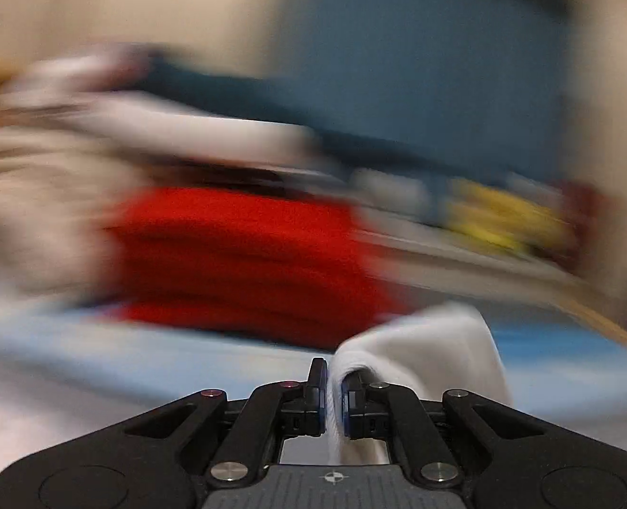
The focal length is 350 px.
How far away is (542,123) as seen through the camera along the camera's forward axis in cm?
153.0

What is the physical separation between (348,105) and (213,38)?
0.723m

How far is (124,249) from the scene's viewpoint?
564 millimetres

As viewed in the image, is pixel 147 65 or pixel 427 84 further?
pixel 427 84

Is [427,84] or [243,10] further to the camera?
[427,84]

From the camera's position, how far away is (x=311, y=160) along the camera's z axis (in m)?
0.723

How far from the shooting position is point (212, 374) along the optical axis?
18.16 inches

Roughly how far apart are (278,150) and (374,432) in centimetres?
63.5

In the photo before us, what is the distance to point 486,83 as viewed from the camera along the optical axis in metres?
1.524

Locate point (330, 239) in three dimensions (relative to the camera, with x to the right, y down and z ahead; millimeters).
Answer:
(27, -25, 575)

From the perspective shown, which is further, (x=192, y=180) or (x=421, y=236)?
(x=421, y=236)

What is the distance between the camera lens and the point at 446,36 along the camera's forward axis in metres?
1.482

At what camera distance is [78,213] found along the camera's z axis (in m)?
0.607

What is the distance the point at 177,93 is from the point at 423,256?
2.781ft

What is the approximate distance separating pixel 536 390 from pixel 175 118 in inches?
32.68

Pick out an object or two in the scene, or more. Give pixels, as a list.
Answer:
- white garment (429, 350)

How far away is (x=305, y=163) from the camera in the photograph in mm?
700

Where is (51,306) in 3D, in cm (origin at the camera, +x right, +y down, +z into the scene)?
(-50.7, 8.7, 54.3)
